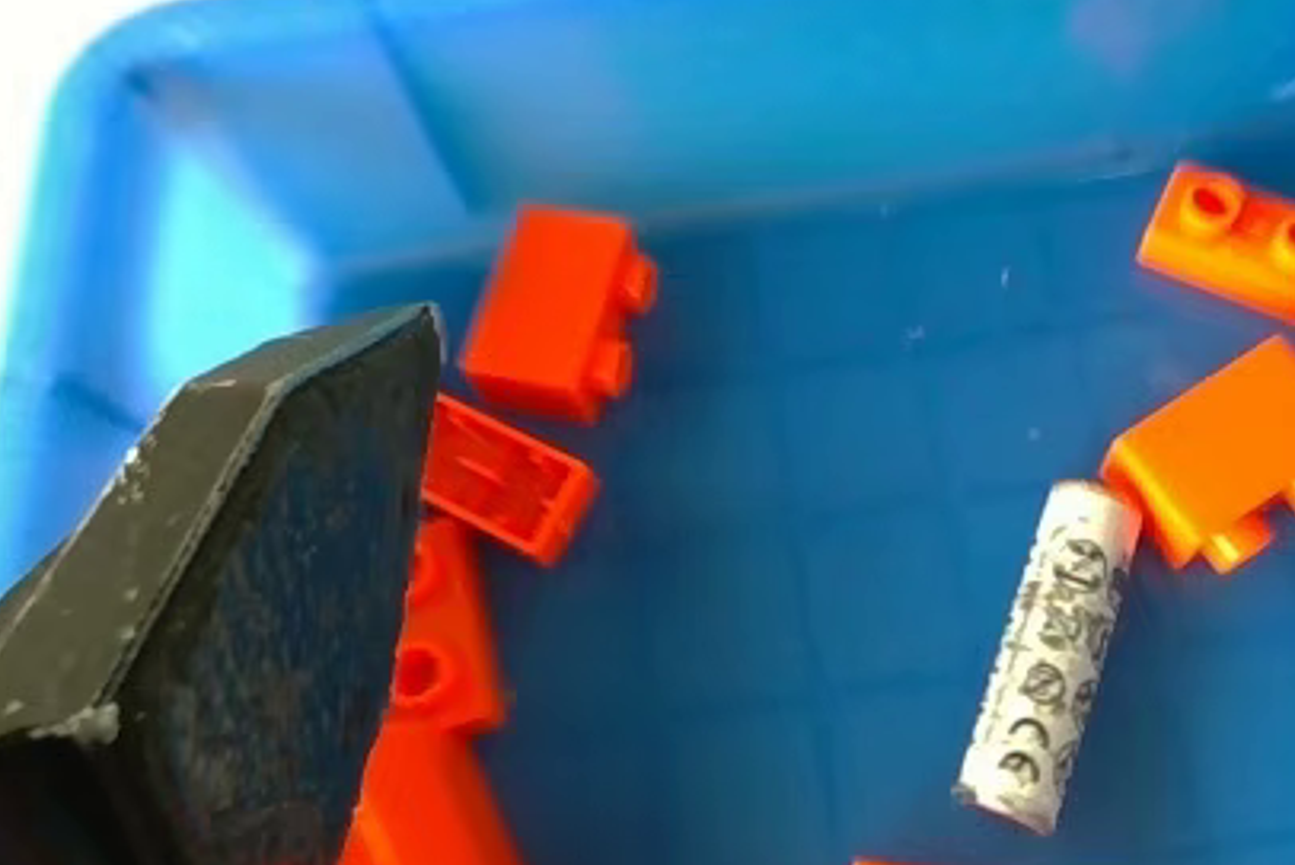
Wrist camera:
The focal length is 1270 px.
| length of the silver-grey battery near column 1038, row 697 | 4.8 centimetres |
